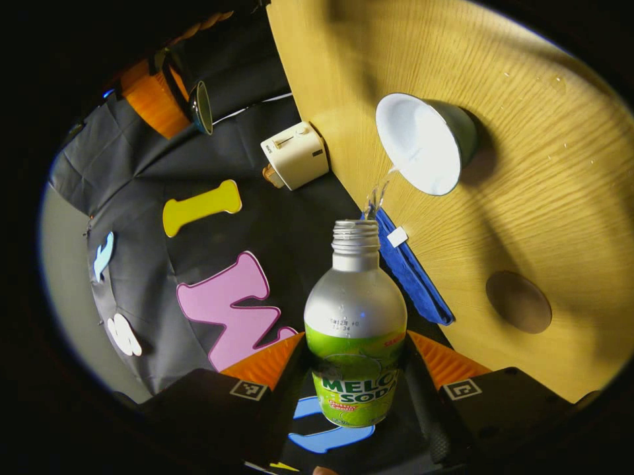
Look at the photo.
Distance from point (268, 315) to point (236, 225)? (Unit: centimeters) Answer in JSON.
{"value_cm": 28.6}
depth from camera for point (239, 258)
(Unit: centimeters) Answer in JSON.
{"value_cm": 50.5}
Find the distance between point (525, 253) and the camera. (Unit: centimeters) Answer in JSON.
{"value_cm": 12.0}
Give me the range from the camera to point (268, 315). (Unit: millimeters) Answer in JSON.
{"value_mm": 432}
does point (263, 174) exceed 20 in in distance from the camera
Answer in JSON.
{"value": true}
